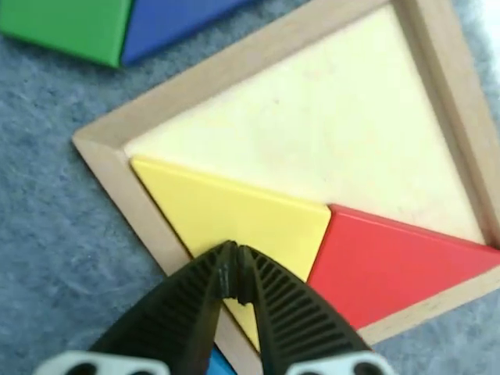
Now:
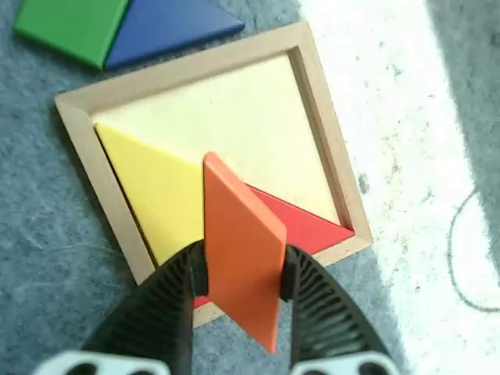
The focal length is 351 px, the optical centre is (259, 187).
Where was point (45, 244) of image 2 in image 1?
[93, 288]
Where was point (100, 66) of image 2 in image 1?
[115, 65]
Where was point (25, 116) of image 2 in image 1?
[39, 140]
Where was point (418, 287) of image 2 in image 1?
out of view
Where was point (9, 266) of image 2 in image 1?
[60, 313]
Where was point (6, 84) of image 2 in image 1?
[10, 103]
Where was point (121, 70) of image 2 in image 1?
[147, 62]
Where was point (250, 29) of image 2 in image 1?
out of view
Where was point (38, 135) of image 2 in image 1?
[60, 163]
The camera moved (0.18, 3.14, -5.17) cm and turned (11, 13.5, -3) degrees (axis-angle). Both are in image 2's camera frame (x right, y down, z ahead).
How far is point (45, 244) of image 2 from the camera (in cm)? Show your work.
Match in image 1: (93, 288)
Lens distortion: small
Without the rotation = (93, 288) rotated by (-11, -13.5, 3) degrees = (-54, 378)
Parallax in y = 378 - 244 = 134 px
Pixels from centre = 378 - 187 = 191 px
Depth = (focal length · move down - pixels from centre · move ahead) / parallax = (351 · 3.14 - 191 · (-5.17)) / 134 = (1102.14 - (-987.47)) / 134 = 2089.61 / 134 = 15.6 cm
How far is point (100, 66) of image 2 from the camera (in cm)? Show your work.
Match in image 1: (115, 65)
Lens distortion: small
Without the rotation = (115, 65) rotated by (-11, -13.5, 3) degrees = (23, 116)
Parallax in x = 23 - 100 = -77 px
Pixels from centre = 23 - 259 = -236 px
Depth = (focal length · move right - pixels from centre · move ahead) / parallax = (351 · 0.18 - (-236) · (-5.17)) / (-77) = (63.18 - 1220.12) / (-77) = -1156.94 / (-77) = 15.0 cm
